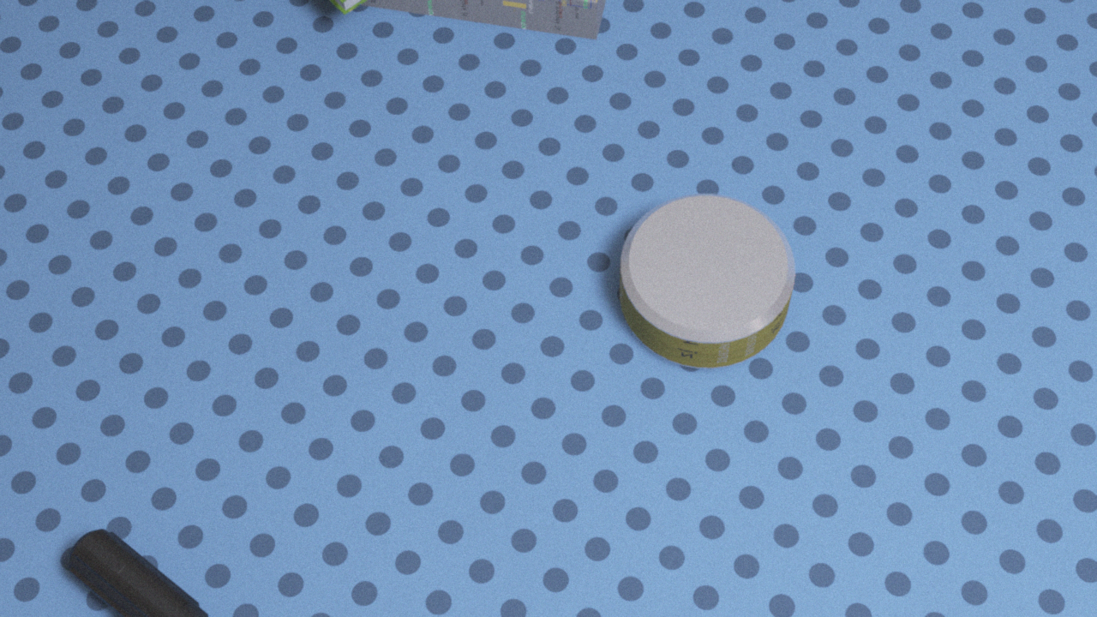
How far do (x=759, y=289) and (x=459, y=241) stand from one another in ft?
0.527

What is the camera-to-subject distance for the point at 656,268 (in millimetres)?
765

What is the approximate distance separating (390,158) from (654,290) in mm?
175

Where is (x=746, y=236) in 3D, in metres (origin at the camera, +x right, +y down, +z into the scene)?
(0.097, -0.035, 0.773)

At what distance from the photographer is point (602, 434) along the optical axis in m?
0.760

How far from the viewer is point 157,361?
785mm

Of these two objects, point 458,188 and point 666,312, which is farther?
point 458,188

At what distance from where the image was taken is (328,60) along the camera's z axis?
878 mm

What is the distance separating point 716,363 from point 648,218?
7.9 cm

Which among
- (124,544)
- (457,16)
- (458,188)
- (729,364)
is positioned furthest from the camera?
(457,16)

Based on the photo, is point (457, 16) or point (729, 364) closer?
point (729, 364)

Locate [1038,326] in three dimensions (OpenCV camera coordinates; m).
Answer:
(0.243, 0.009, 0.785)

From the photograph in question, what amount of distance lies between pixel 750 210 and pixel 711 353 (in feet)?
0.251

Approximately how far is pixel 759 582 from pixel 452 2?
1.200 ft

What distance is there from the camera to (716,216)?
779 mm

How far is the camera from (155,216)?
828 mm

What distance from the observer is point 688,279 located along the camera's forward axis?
76.2 cm

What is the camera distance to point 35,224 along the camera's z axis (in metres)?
0.827

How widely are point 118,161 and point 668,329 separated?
1.033 ft

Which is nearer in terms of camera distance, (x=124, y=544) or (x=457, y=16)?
(x=124, y=544)

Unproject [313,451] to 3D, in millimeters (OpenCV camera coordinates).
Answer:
(-113, 69, 759)

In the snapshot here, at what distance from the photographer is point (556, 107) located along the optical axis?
85.8 cm

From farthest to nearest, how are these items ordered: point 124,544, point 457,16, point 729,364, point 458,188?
point 457,16, point 458,188, point 729,364, point 124,544
